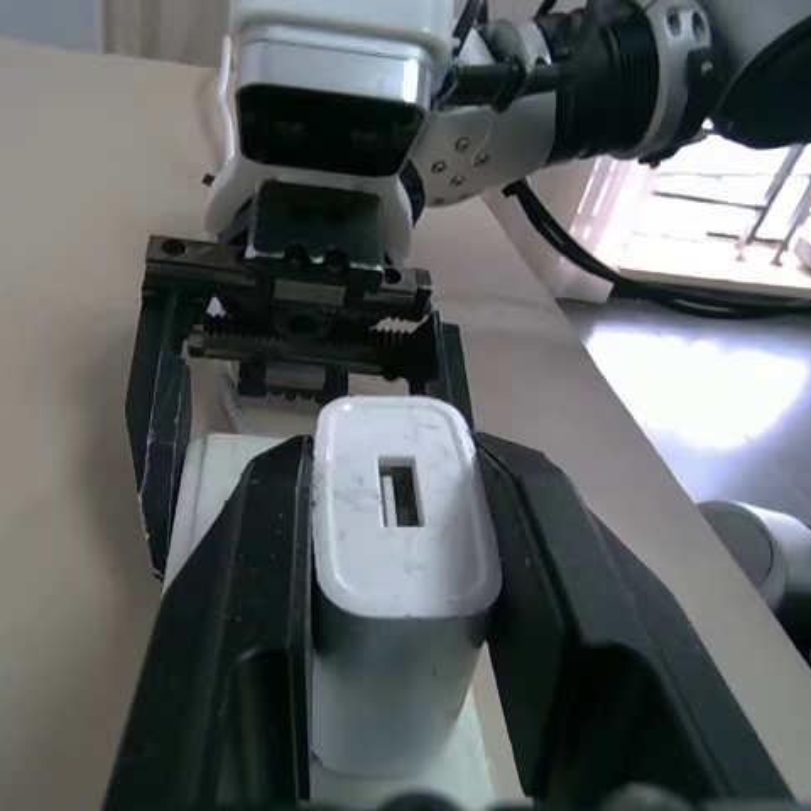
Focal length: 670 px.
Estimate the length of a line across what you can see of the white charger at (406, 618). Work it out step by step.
Actual size: about 5.6 cm
Endpoints: (406, 397), (406, 774)
Size in the image = 774 - 397 = 377 px
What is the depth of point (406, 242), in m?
0.193
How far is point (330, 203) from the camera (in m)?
0.171
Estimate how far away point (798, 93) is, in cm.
23.9
